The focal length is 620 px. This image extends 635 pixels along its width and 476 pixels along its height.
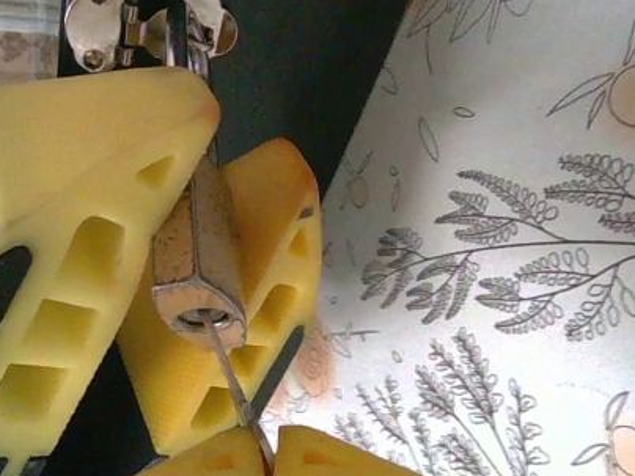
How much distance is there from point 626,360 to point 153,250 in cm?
8.2

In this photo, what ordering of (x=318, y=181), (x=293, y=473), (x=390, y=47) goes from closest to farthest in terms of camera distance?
1. (x=293, y=473)
2. (x=390, y=47)
3. (x=318, y=181)

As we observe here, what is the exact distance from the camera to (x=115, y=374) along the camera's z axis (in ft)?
0.423

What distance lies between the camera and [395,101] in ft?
0.547

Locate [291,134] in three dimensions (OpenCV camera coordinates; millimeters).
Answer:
(-8, -30, 177)

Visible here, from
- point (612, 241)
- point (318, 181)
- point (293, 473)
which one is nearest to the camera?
point (293, 473)

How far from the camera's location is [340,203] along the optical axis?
19.6cm

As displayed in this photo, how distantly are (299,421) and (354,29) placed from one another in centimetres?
14.1

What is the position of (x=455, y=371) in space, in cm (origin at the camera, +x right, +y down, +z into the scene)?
(3.2, 3.2, 15.0)

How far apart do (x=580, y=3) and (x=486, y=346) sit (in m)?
0.072

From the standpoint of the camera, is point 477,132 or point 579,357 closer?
point 579,357

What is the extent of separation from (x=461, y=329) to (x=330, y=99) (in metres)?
0.072

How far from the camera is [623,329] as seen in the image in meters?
0.111

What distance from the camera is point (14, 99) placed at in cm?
9.0

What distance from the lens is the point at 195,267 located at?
0.088 metres

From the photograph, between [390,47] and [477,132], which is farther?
[390,47]

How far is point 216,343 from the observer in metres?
0.100

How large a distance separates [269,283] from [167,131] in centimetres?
3.7

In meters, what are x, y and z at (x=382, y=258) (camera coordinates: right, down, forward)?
(0.018, 0.006, 0.175)

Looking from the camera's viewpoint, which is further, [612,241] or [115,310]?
[612,241]

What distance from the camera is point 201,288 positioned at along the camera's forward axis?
8.8cm

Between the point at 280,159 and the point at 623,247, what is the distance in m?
0.062

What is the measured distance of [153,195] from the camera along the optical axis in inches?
3.46
